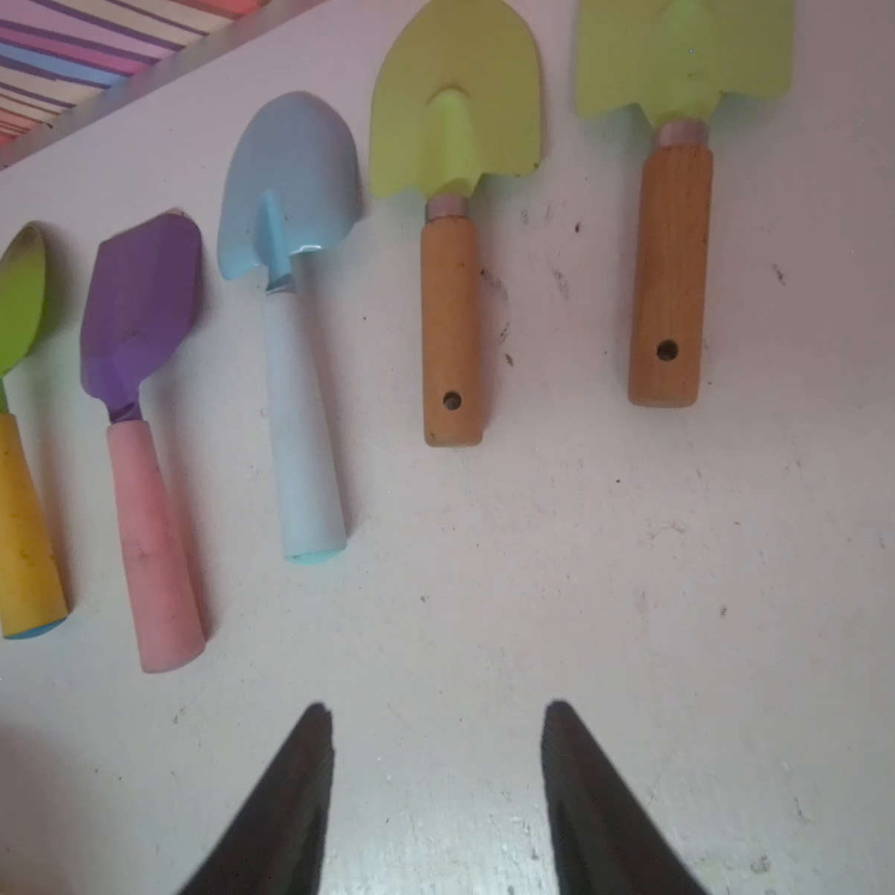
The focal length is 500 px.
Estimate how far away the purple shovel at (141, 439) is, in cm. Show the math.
Real span ≈ 19.5 cm
Edges: (140, 225), (144, 671)
Span in the image = √((144 - 140)² + (671 - 225)²) = 446 px
Depth = focal length × real span / span in the image = 500 × 19.5 / 446 = 21.9 cm
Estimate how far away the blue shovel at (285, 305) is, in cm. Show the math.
Real span ≈ 17.7 cm
Edges: (278, 502), (293, 93)
Span in the image = √((293 - 278)² + (502 - 93)²) = 409 px
Depth = focal length × real span / span in the image = 500 × 17.7 / 409 = 21.6 cm
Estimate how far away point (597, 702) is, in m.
0.18
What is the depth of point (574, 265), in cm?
19.6
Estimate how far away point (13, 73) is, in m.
0.29
